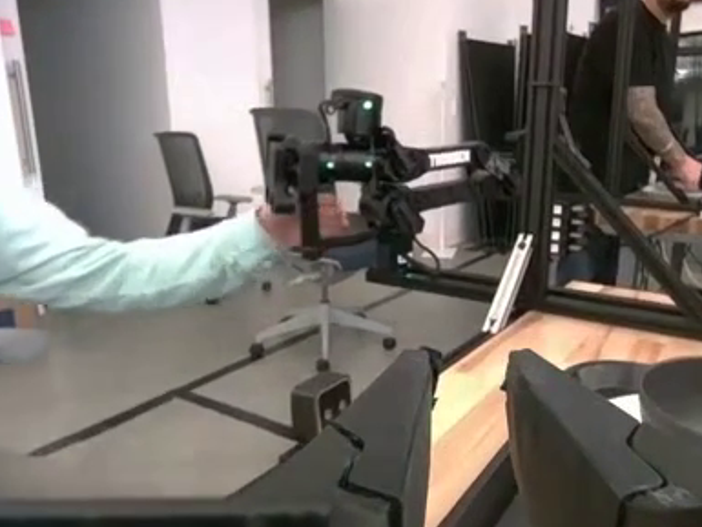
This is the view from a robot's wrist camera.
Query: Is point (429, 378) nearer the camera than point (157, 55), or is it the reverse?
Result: Point (429, 378).
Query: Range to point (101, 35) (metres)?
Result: Around 3.78 metres.
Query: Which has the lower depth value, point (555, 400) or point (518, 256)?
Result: Point (555, 400).
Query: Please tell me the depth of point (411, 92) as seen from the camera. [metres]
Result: Around 4.08 metres.
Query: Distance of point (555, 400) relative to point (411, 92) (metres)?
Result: Around 4.19 metres.
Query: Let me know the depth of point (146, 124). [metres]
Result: Around 3.76 metres.
